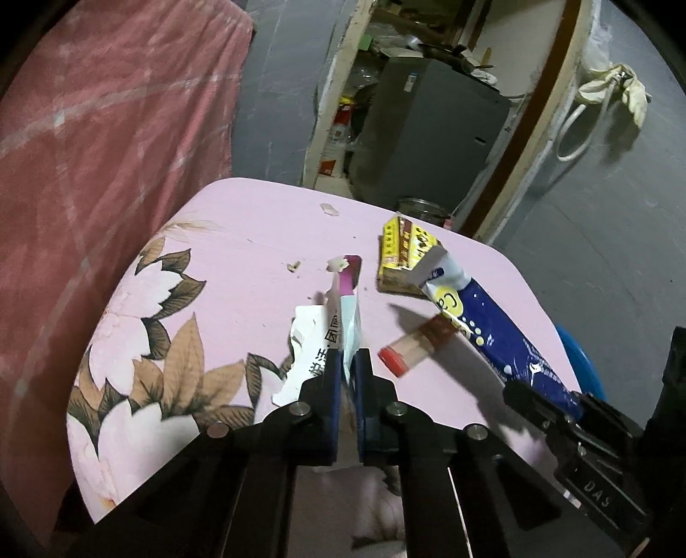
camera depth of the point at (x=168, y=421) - 4 inches
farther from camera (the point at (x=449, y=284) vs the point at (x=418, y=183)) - the point at (x=418, y=183)
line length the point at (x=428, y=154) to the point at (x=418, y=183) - 6 inches
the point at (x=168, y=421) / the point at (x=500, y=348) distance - 7 inches
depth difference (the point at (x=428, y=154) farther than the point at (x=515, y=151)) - 11 inches
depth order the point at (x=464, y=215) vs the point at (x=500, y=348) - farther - the point at (x=464, y=215)
